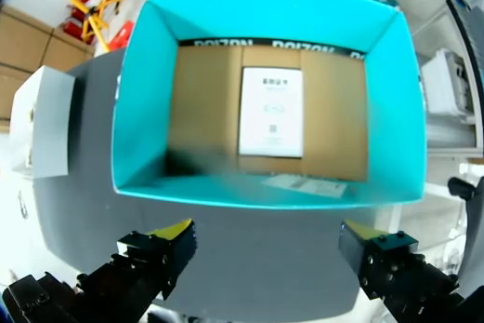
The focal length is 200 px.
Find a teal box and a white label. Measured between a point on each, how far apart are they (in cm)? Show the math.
Teal box: at (130, 102), depth ≈ 21.6 cm
White label: at (271, 112), depth ≈ 34.7 cm
Offset in the image plane ≈ 19.6 cm
Depth offset = 34.7 − 21.6 = 13.1 cm
Total distance = √(offset in the image plane² + depth offset²) = √(19.6² + 13.1²) = 23.6 cm
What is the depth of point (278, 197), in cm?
21.3
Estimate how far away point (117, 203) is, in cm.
34.6
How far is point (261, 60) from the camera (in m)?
0.34
